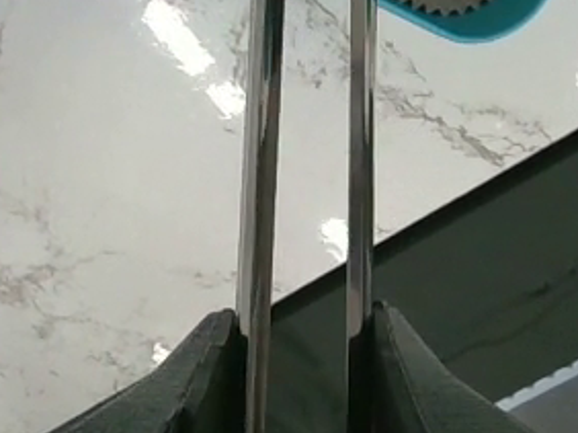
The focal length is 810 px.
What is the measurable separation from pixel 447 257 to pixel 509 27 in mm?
141

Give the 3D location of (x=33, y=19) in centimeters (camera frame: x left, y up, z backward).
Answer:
(8.2, 6.3, -26.0)

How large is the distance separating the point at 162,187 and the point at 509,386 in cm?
20.3

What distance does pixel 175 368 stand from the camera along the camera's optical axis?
11.1 cm

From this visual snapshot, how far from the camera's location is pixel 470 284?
0.349 m

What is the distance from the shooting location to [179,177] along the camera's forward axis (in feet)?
0.990

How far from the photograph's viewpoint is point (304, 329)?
0.354 m

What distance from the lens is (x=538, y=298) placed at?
0.359 meters

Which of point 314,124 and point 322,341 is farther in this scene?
point 322,341

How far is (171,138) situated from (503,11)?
4.95 inches

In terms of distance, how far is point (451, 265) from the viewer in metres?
0.342

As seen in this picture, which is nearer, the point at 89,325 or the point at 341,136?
the point at 341,136

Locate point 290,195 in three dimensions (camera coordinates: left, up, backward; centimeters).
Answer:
(-0.1, 0.8, -31.3)

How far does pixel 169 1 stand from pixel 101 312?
0.451 ft

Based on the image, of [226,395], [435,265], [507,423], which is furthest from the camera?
[435,265]

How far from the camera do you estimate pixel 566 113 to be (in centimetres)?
30.8

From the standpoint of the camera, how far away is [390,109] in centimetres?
29.7

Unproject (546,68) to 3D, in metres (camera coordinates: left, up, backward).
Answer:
(-0.096, 0.055, -0.296)

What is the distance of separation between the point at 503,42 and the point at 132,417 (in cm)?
23.2

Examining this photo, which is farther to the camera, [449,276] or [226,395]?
[449,276]

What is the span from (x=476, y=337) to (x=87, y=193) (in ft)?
0.611

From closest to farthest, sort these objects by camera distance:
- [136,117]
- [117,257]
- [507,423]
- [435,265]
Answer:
[507,423] → [136,117] → [117,257] → [435,265]

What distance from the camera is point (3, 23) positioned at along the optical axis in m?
0.259
